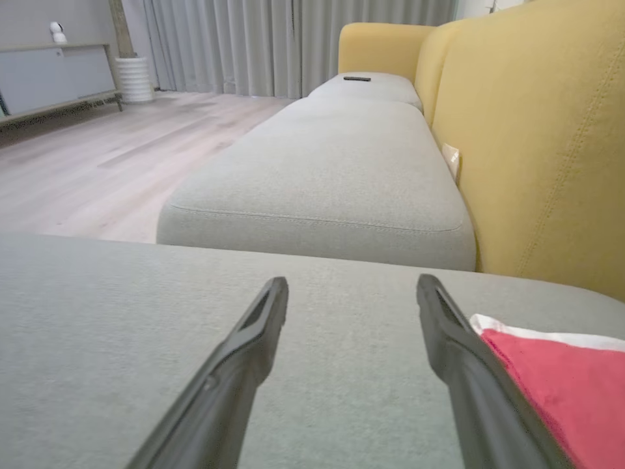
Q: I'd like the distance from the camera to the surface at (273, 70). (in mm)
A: 3544 mm
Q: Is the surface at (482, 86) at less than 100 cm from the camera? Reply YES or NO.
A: YES
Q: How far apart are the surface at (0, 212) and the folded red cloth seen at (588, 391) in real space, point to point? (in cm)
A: 180.3 cm
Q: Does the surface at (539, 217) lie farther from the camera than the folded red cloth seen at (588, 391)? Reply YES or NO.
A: YES
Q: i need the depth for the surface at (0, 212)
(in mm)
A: 1329 mm
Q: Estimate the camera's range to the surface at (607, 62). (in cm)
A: 31.3 cm
